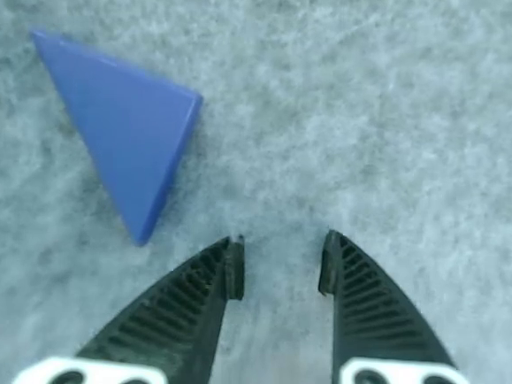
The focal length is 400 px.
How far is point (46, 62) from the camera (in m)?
0.10
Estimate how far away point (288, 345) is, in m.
0.12
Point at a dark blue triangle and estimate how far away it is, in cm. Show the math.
Pixel: (133, 118)
Edges: (84, 139), (186, 89)
Apparent span = sqrt((186 - 84)**2 + (139 - 89)**2) = 114 px
Physical span ~ 3.0 cm
Depth = focal length * physical span / apparent span = 400 * 3.0 / 114 = 10.5 cm
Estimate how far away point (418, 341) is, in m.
0.08
